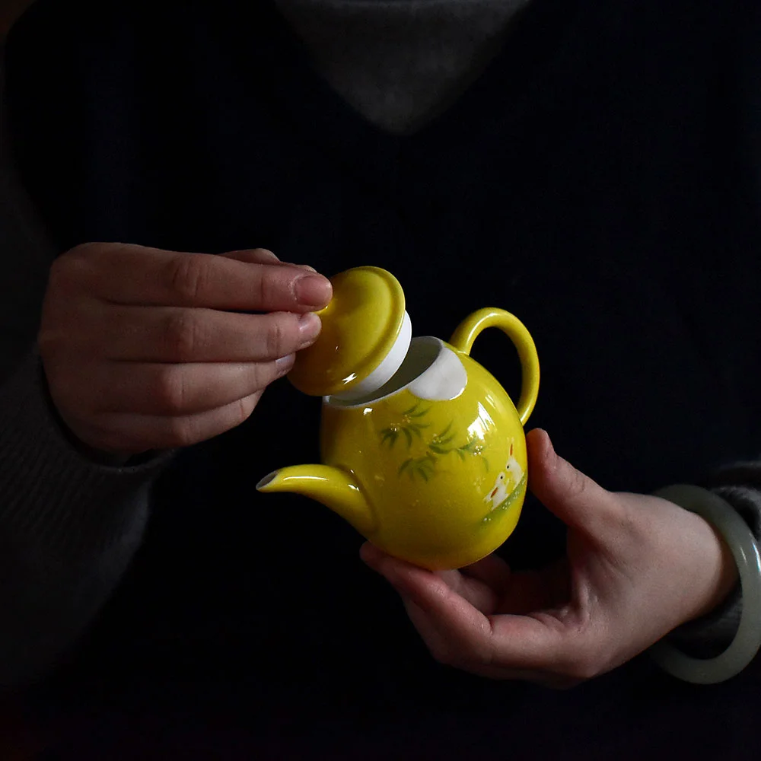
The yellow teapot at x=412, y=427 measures 10.3 centimeters across.
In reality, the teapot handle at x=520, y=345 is 2.4 centimeters wide.
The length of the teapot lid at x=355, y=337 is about 4.5 centimeters.
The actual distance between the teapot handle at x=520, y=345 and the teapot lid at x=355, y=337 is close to 7.7 centimeters.
